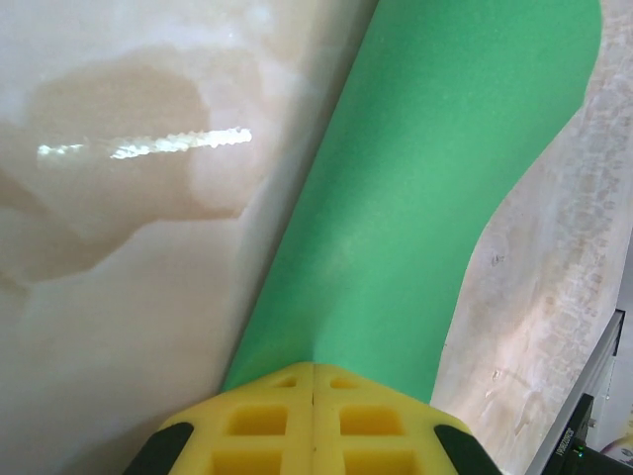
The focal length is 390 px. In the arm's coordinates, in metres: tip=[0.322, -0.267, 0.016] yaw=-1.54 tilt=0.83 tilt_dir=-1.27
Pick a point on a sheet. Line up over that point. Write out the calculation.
Sheet: pixel (435, 198)
Going straight down, the gripper lands at: (306, 378)
Offset right in the picture ≈ 0.050 m
Offset up in the picture ≈ 0.040 m
Picture right, in the arm's axes = (cos(yaw), sin(yaw)) = (cos(-1.54), sin(-1.54)) = (0.031, -1.000)
Picture up, in the arm's axes = (-sin(yaw), cos(yaw)) = (1.000, 0.031)
Move = offset right × picture right + offset up × picture up = 0.050 × (0.031, -1.000) + 0.040 × (1.000, 0.031) = (0.042, -0.049) m
New position = tip + move = (0.322, -0.267) + (0.042, -0.049) = (0.364, -0.316) m
Length of the move = √(0.042² + (-0.049)²) = 0.065 m
Already lined up (within 0.02 m)? 0.065 ≥ 0.02, so no
